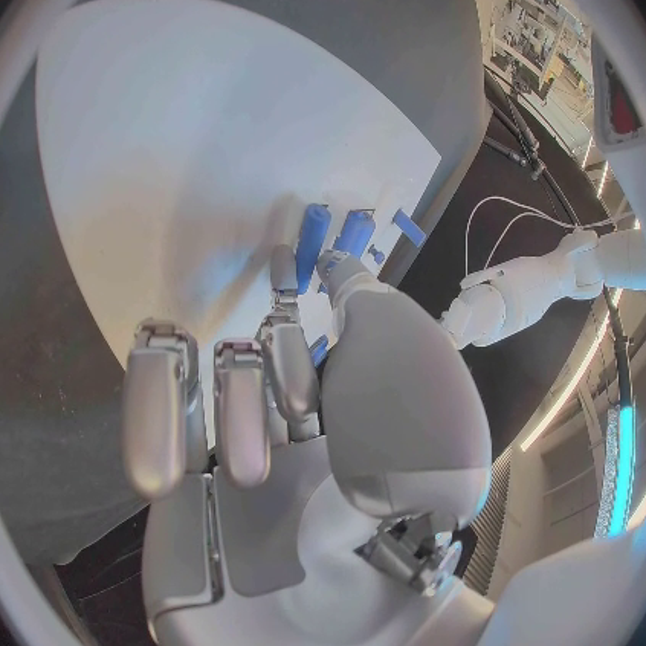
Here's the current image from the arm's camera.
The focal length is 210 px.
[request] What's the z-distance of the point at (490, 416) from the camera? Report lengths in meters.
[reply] 0.849 m
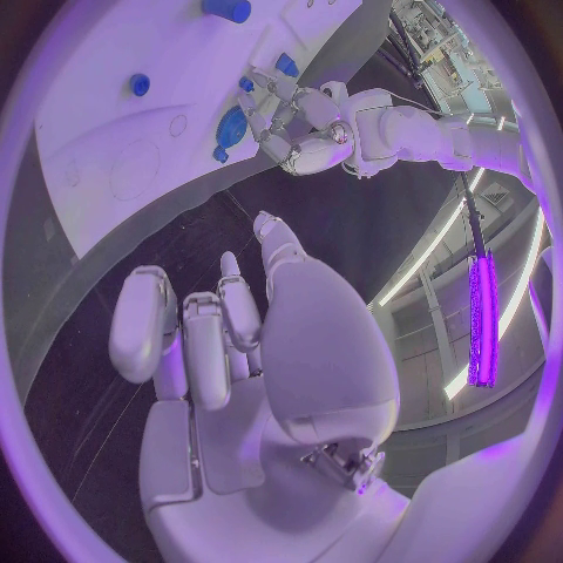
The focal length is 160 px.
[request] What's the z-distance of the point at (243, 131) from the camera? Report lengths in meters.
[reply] 0.220 m
